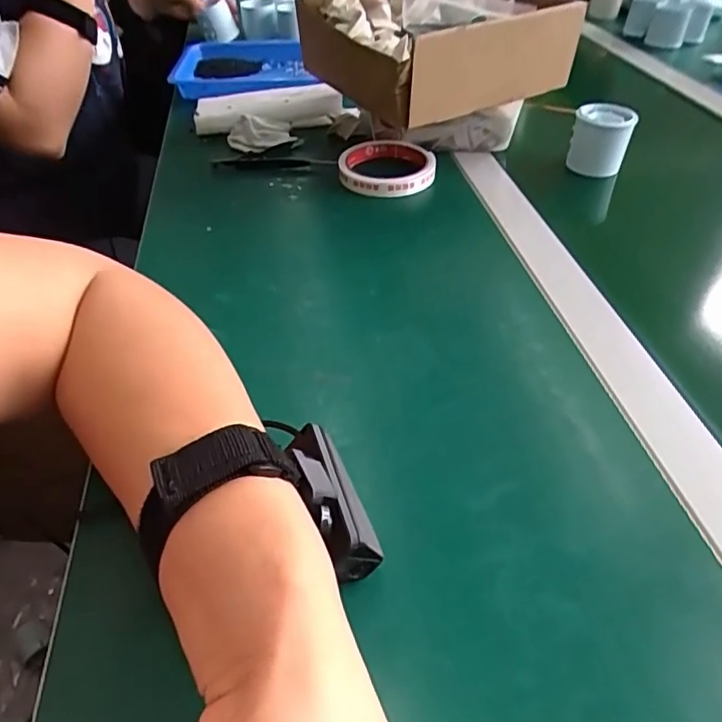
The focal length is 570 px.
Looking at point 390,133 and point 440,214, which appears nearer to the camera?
point 440,214

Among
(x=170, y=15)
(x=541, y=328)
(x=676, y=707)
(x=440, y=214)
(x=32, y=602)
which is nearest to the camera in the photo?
(x=676, y=707)

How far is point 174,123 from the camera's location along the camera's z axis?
2.255 feet

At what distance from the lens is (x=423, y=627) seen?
24.6 cm

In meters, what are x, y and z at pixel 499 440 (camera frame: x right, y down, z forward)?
(0.078, 0.045, 0.321)

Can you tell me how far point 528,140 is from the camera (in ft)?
1.904

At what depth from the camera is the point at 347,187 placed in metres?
0.536

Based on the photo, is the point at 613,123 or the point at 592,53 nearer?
the point at 613,123

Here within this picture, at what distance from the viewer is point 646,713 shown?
21.9 cm

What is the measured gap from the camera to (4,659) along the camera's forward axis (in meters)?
0.895

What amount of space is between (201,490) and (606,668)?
177 millimetres

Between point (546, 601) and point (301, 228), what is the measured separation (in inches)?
14.19

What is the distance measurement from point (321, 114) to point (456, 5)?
7.02 inches

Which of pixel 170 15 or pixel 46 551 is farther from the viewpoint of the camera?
pixel 46 551

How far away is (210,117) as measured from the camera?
0.618m

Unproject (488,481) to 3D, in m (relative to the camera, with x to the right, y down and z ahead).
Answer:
(0.067, 0.063, 0.297)

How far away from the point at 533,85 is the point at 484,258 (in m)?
0.195

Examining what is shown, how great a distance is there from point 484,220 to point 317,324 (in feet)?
0.594

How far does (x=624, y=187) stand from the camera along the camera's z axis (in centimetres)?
203.1

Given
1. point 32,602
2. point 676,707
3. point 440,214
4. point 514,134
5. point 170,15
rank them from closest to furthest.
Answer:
point 676,707 → point 440,214 → point 514,134 → point 170,15 → point 32,602

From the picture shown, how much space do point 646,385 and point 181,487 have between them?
1.267 feet

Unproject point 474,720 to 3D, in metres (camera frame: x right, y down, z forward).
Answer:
(0.044, 0.139, 0.221)

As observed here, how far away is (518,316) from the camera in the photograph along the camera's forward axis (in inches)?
15.20
